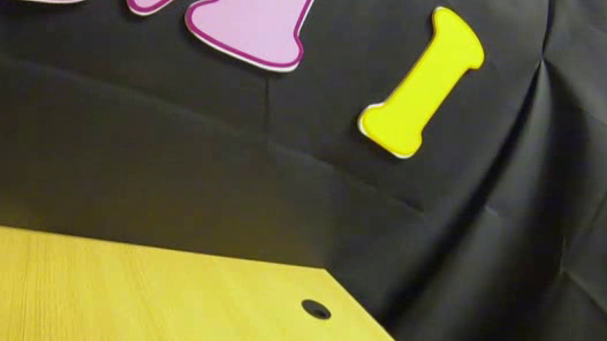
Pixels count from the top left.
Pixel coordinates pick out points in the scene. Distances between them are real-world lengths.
Point column 82, row 114 from point column 119, row 191, distance? About 12.2 cm
From where this photo was taken, how far away is point column 73, row 14? About 27.3 cm
Point column 119, row 191 or point column 82, row 114: which one is farther away from the camera? Point column 119, row 191
Say the depth of point column 245, row 186. About 48.5 cm
depth of point column 297, row 241 About 59.8 cm
Calculate the distance from point column 73, row 14 to point column 297, row 241. About 48.8 cm
What distance separates point column 245, row 186 from point column 154, row 44? About 23.9 cm
